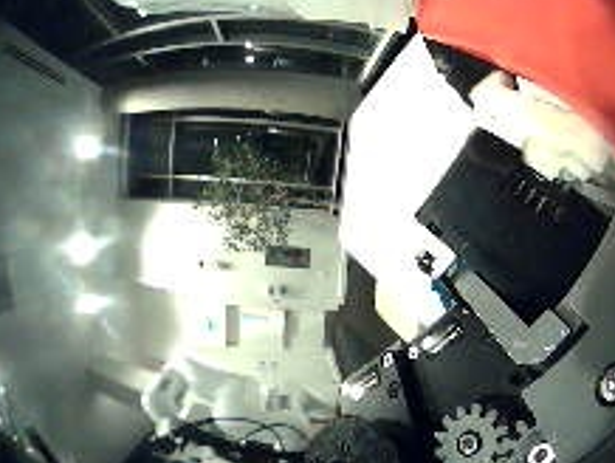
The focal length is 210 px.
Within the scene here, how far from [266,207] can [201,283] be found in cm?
197.9

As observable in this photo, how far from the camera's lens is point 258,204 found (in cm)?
260.7

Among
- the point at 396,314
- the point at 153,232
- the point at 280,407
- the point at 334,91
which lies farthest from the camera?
the point at 153,232

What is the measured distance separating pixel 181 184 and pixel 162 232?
94.3 centimetres

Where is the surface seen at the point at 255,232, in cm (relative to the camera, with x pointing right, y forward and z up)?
(-63.5, 258.5, -2.0)

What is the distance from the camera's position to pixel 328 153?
12.791 ft

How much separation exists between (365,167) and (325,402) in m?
1.053

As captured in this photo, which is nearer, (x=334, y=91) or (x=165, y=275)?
(x=334, y=91)

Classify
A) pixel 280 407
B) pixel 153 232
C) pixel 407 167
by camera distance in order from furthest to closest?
pixel 153 232 > pixel 407 167 > pixel 280 407

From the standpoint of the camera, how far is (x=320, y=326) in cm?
382.7

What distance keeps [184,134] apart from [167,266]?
243.3cm

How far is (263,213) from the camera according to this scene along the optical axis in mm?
2615

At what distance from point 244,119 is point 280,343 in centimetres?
403.5

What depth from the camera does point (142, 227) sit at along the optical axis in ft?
11.071

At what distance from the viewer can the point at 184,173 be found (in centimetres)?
362.6

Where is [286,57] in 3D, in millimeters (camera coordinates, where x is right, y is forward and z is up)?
(-389, 2687, 2641)

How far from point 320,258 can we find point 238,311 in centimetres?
177.3

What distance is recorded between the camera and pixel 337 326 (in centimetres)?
369.9

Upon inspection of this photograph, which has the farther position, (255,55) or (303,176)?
(303,176)

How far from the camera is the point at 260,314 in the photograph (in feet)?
12.308

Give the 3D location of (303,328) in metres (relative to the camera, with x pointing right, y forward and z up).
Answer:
(-0.103, 3.797, -1.805)

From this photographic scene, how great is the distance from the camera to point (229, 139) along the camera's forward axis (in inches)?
144.12

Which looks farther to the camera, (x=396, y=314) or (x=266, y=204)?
(x=266, y=204)
